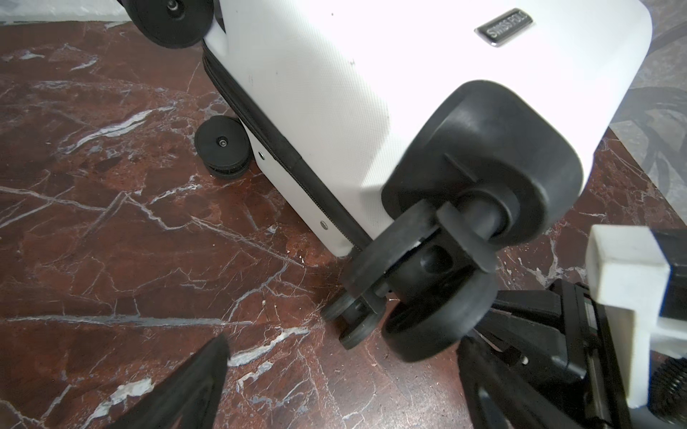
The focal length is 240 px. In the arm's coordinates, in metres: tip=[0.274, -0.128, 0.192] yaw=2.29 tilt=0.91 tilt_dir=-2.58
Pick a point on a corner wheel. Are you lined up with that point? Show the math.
Corner wheel: at (428, 297)
Going straight down, the gripper lands at: (305, 341)
Offset right in the image ≈ 0.038 m
Offset up in the image ≈ 0.020 m
Image right, in the arm's axes = (cos(yaw), sin(yaw)) = (cos(2.29), sin(2.29)) = (-0.659, 0.752)
Image up, in the arm's axes = (-sin(yaw), cos(yaw)) = (-0.752, -0.659)
Move = offset right × image right + offset up × image up = 0.038 × (-0.659, 0.752) + 0.020 × (-0.752, -0.659) = (-0.040, 0.015) m
New position = tip + move = (0.274, -0.128) + (-0.040, 0.015) = (0.234, -0.113) m
Length of the move = √((-0.040)² + 0.015²) = 0.043 m
Lined up (within 0.02 m)? 0.043 ≥ 0.02, so no
